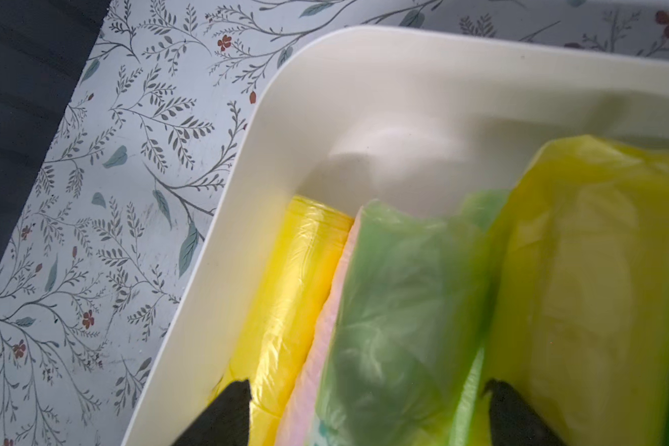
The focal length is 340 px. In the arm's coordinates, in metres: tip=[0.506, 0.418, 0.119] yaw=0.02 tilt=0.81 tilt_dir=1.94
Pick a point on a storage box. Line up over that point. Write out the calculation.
Storage box: pixel (376, 69)
Where the gripper would land: (379, 399)
Offset right in the picture ≈ -0.011 m
Offset up in the picture ≈ 0.128 m
Picture right, in the arm's axes = (cos(yaw), sin(yaw)) = (cos(0.02), sin(0.02)) = (1.000, 0.020)
Picture up, in the arm's axes = (-sin(yaw), cos(yaw)) = (-0.020, 1.000)
Move = offset right × picture right + offset up × picture up = -0.011 × (1.000, 0.020) + 0.128 × (-0.020, 1.000) = (-0.014, 0.128) m
Target = tip + move = (0.506, 0.418) + (-0.014, 0.128) = (0.492, 0.546) m
Length of the move = √((-0.014)² + 0.128²) = 0.129 m
Lined up to begin with (within 0.02 m)? 0.129 ≥ 0.02, so no
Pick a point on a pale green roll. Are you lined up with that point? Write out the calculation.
Pale green roll: pixel (397, 330)
Where the gripper would land: (379, 399)
Offset right in the picture ≈ 0.005 m
Offset up in the picture ≈ 0.018 m
Picture right, in the arm's axes = (cos(yaw), sin(yaw)) = (cos(0.02), sin(0.02)) = (1.000, 0.020)
Picture up, in the arm's axes = (-sin(yaw), cos(yaw)) = (-0.020, 1.000)
Move = offset right × picture right + offset up × picture up = 0.005 × (1.000, 0.020) + 0.018 × (-0.020, 1.000) = (0.005, 0.018) m
Target = tip + move = (0.506, 0.418) + (0.005, 0.018) = (0.511, 0.436) m
Length of the move = √(0.005² + 0.018²) = 0.019 m
Lined up (within 0.02 m)? 0.019 < 0.02, so yes
